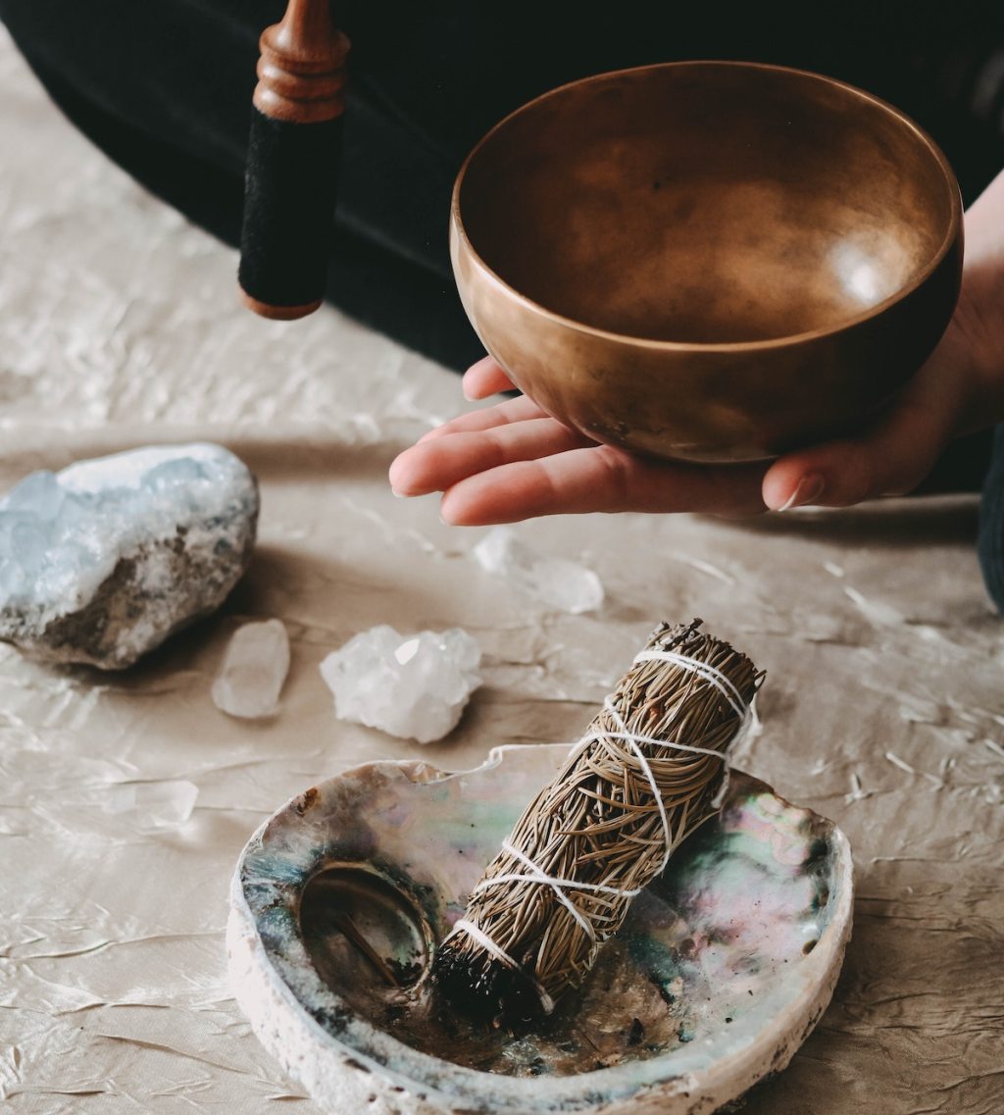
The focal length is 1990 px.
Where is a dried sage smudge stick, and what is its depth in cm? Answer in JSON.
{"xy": [600, 828], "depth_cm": 50.7}
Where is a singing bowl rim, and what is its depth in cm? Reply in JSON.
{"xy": [718, 348], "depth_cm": 47.3}
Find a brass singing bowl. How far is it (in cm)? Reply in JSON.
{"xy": [709, 253], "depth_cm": 59.2}
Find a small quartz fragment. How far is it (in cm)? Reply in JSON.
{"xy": [405, 681], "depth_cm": 60.6}
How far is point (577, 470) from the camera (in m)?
0.536
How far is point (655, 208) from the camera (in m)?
0.591
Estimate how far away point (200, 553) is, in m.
0.626
